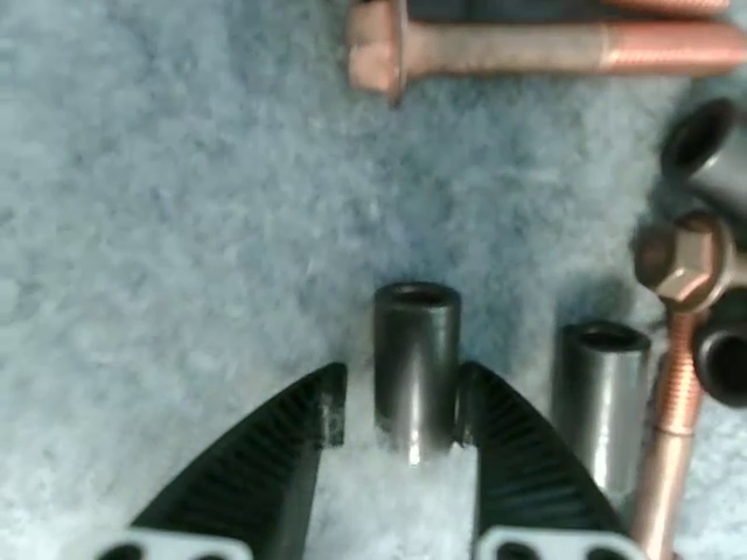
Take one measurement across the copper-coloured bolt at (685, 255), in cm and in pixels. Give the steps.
True size ≈ 1.6 cm
Opposite edges: (669, 228), (713, 302)
Size in pixels = sqrt((713 - 669)^2 + (302 - 228)^2) = 86 px
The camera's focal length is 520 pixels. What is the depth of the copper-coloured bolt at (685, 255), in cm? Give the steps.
Distance from the camera = focal length * true size / size in pixels = 520 * 1.6 / 86 = 9.7 cm
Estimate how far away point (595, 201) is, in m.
0.109
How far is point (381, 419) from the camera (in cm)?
11.0
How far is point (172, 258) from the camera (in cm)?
10.9
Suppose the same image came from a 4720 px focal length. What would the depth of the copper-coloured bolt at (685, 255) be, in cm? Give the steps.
Distance from the camera = focal length * true size / size in pixels = 4720 * 1.6 / 86 = 87.8 cm
